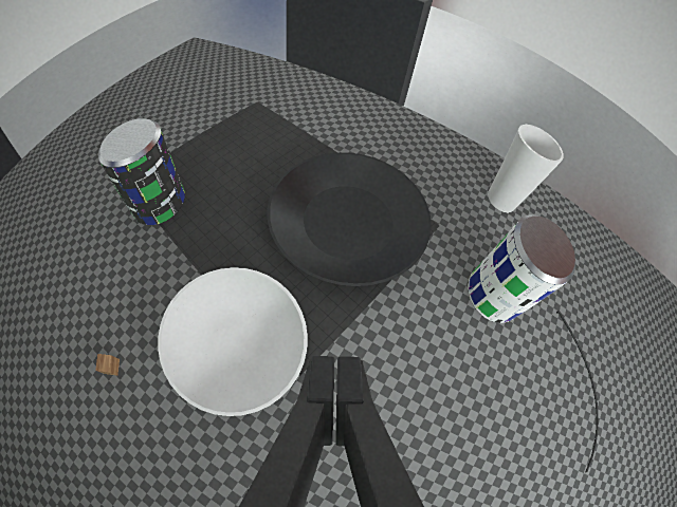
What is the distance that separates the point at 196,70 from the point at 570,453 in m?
0.842

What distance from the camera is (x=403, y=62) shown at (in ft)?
5.477

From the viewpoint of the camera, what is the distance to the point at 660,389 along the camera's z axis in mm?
296

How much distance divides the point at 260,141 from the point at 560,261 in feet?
1.305

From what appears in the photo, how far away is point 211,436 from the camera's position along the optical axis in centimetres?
25.3

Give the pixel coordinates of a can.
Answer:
(522, 269)

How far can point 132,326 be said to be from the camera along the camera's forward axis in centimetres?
29.4

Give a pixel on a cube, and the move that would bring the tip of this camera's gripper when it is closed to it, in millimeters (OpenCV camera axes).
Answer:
(107, 364), offset (-224, 67, 153)

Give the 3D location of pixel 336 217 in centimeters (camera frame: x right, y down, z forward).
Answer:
(-0.2, -4.2, 38.0)

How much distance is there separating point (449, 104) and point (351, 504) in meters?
2.456

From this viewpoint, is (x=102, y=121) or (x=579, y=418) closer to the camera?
(x=579, y=418)

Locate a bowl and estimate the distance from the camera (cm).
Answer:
(232,341), 29.7 cm

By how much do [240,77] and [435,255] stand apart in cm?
45.9

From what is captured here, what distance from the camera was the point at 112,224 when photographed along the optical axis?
35.2 centimetres

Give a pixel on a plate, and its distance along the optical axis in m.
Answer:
(349, 219), 0.380 m

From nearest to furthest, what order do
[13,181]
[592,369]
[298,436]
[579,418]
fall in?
1. [298,436]
2. [579,418]
3. [592,369]
4. [13,181]

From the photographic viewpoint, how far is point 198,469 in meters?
0.236

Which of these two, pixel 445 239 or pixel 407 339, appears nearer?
pixel 407 339

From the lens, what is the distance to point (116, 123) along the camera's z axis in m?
0.449

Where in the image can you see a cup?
[524, 167]

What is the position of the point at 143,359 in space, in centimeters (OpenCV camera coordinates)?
(-19.5, 10.6, 27.9)

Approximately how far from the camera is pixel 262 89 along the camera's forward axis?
508 millimetres
